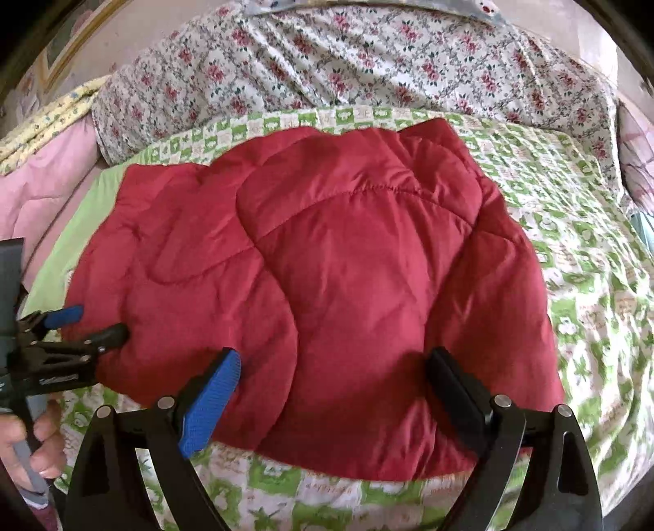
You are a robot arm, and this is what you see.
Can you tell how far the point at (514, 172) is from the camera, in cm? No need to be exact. 30 centimeters
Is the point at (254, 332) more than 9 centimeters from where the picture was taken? yes
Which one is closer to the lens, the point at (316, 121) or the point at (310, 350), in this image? the point at (310, 350)
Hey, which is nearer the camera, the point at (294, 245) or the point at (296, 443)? the point at (296, 443)
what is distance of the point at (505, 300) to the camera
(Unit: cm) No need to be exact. 10 centimeters
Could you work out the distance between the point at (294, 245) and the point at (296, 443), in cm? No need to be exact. 10 centimeters
